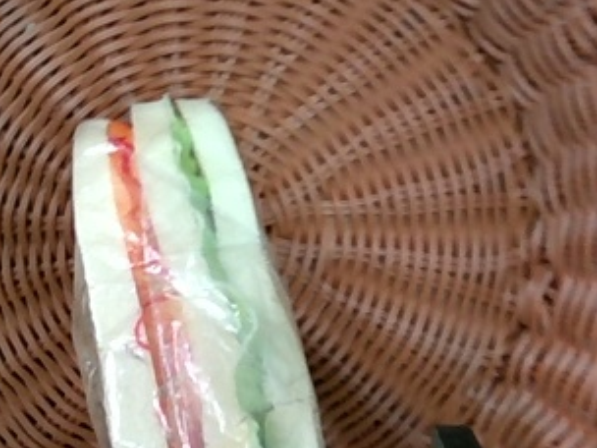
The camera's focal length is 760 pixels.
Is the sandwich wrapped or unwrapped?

The sandwich is wrapped in clear plastic.

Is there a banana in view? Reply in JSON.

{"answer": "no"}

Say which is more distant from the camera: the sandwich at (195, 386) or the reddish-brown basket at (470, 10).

The reddish-brown basket.

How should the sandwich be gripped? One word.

Gently

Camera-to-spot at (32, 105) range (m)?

0.256m.

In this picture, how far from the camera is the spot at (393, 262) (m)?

0.264m.

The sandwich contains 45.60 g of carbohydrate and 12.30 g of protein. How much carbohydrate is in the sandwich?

The sandwich contains 45.60 g of carbohydrate.

